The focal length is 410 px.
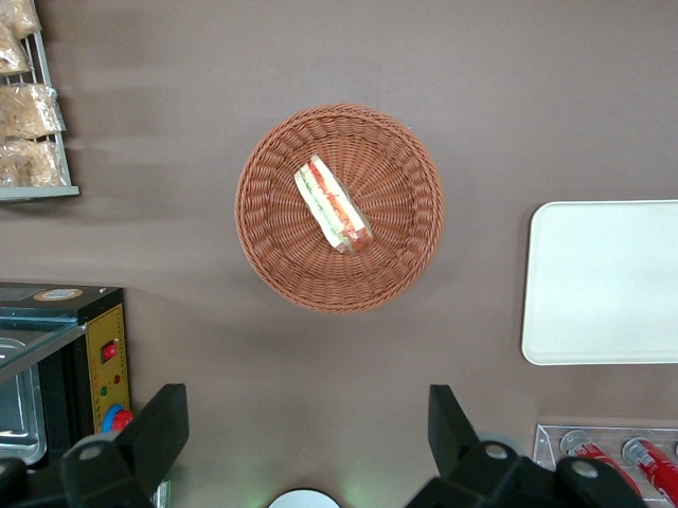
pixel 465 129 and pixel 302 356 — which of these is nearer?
pixel 465 129

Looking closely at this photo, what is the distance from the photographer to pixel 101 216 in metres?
0.639

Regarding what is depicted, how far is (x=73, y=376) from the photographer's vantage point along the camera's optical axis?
0.554 m

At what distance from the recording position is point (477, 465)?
0.326 ft

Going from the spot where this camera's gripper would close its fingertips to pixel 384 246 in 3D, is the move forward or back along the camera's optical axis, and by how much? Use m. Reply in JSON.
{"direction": "forward", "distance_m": 0.465}

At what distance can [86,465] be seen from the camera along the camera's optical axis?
0.100 m

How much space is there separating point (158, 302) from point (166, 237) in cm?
10.9

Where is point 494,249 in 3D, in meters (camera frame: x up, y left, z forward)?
(0.016, -0.238, 0.640)

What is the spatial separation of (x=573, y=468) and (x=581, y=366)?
689 millimetres

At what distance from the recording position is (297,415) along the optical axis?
0.705m

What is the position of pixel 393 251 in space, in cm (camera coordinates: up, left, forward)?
(1.3, -7.9, 62.7)

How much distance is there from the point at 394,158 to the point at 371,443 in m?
0.484

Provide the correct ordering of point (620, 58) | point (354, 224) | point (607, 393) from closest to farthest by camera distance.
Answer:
point (354, 224) < point (620, 58) < point (607, 393)

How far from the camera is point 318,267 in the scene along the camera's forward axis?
63.7 centimetres

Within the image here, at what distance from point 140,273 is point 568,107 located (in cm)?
70.1

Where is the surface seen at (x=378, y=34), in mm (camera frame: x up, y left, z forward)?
(320, -52, 580)

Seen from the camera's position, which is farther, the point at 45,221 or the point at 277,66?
the point at 45,221

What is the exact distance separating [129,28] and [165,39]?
53mm

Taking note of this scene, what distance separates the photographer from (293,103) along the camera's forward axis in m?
0.601

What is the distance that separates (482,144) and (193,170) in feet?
1.432

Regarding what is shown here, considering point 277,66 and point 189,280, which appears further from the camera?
point 189,280

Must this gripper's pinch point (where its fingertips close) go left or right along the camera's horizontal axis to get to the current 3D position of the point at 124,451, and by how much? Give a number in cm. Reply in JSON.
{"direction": "left", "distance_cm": 4.8}

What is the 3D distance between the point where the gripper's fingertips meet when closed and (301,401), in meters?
0.572

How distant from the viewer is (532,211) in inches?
24.70

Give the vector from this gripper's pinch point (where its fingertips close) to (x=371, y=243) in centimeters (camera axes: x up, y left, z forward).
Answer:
(7.6, -5.7, 46.3)

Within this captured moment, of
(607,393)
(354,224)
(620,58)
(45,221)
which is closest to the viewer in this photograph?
(354,224)

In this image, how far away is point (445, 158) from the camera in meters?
0.614
